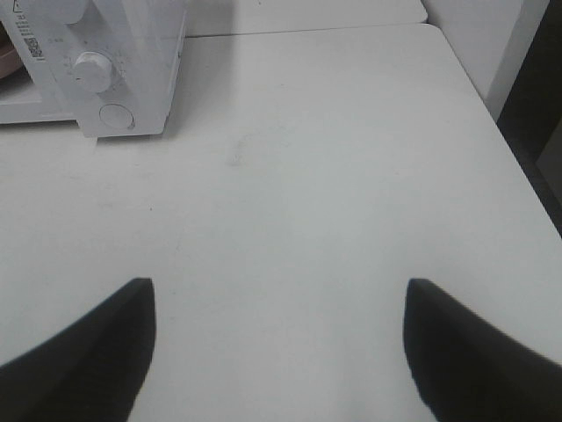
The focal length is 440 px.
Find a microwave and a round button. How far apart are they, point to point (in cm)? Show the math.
Microwave: at (94, 63), depth: about 42.8 cm
Round button: at (116, 116), depth: about 49.7 cm
Gap across the image: about 3.9 cm
Depth gap = 49.7 - 42.8 = 6.9 cm
Distance = sqrt(gap across the image^2 + depth gap^2) = sqrt(3.9^2 + 6.9^2) = 7.9 cm
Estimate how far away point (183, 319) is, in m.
0.380
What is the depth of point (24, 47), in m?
0.430
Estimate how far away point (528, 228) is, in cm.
42.9
